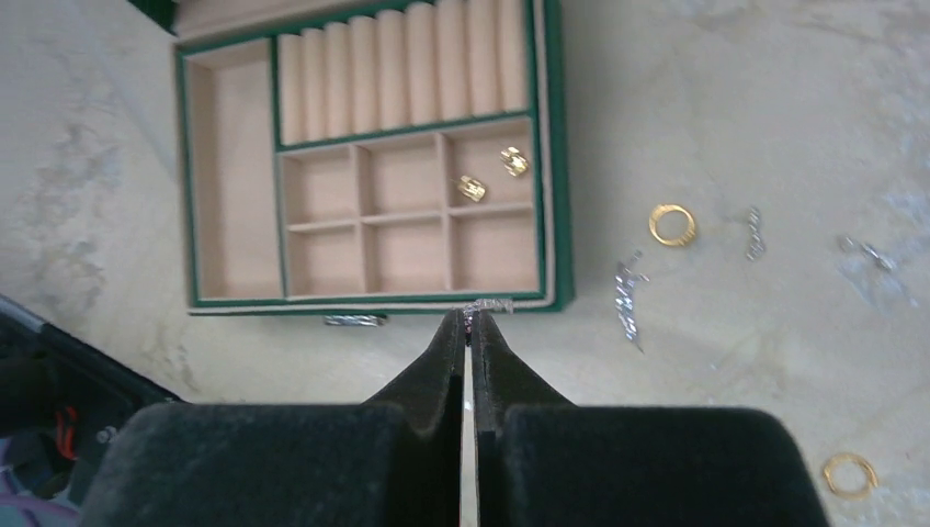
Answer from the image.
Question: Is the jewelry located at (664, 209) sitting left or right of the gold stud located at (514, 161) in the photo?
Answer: right

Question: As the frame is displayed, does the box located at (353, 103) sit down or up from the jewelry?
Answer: up

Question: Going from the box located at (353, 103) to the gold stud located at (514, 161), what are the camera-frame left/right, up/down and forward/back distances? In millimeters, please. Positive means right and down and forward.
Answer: (+85, +35, -15)

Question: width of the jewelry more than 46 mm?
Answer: No

